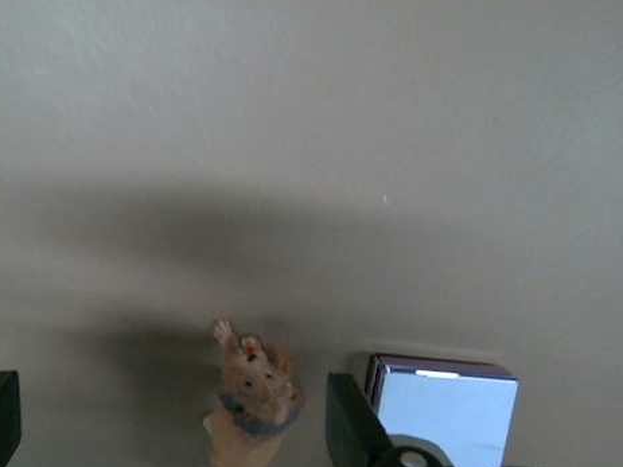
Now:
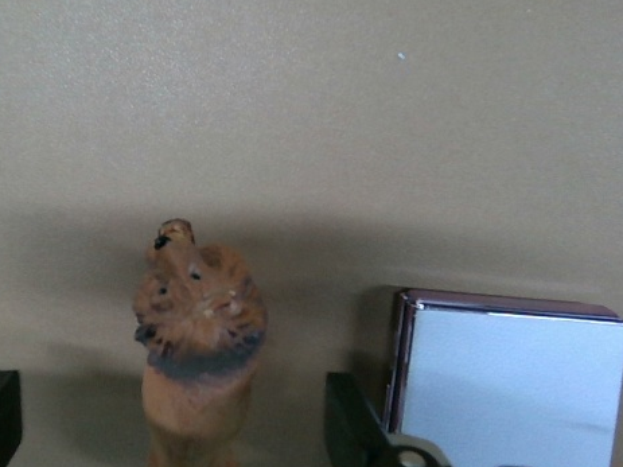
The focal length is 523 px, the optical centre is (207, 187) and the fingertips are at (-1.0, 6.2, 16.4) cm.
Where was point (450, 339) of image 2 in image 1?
[406, 392]
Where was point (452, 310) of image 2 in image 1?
[409, 373]
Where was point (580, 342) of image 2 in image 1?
[488, 393]
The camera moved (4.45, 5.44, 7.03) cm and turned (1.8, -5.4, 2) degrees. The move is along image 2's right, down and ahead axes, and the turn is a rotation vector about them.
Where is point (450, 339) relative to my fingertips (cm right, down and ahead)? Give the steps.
Match in image 1: (406, 392)
Lens distortion: small
With the camera's turn undone = (406, 392) rotated by (-1.8, 5.4, -2) degrees = (476, 412)
Disparity in y = 412 − 339 = 73 px
Pixels from centre = 412 − 187 = 225 px
Depth = (focal length × move down − pixels from centre × move ahead) / disparity = (523 × 5.44 − 225 × 7.03) / 73 = (2845.12 − 1581.75) / 73 = 1263.37 / 73 = 17.3 cm
Right of the camera = (x − centre x) × depth / focal length = (450 − 207) × 17.3 / 523 = 8.0 cm
Down from the camera = (y − centre y) × depth / focal length = (339 − 187) × 17.3 / 523 = 5.0 cm
From the fingertips = (right, down, depth) − fingertips = (8.0, 5.0, 17.3) − (-1.0, 6.2, 16.4) = (9.0, -1.2, 0.9) cm
Would the fingertips close on that exact spot? no
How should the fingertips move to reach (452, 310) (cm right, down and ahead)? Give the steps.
Match in image 1: (409, 373)
Lens distortion: small
With the camera's turn undone = (409, 373) rotated by (-1.8, 5.4, -2) degrees = (478, 392)
Disparity in y = 392 − 310 = 82 px
Pixels from centre = 392 − 187 = 205 px
Depth = (focal length × move down − pixels from centre × move ahead) / disparity = (523 × 5.44 − 205 × 7.03) / 82 = (2845.12 − 1441.15) / 82 = 1403.97 / 82 = 17.1 cm
Right of the camera = (x − centre x) × depth / focal length = (452 − 207) × 17.1 / 523 = 8.0 cm
Down from the camera = (y − centre y) × depth / focal length = (310 − 187) × 17.1 / 523 = 4.0 cm
From the fingertips = (right, down, depth) − fingertips = (8.0, 4.0, 17.1) − (-1.0, 6.2, 16.4) = (9.0, -2.2, 0.7) cm
Would the fingertips close on that exact spot? no
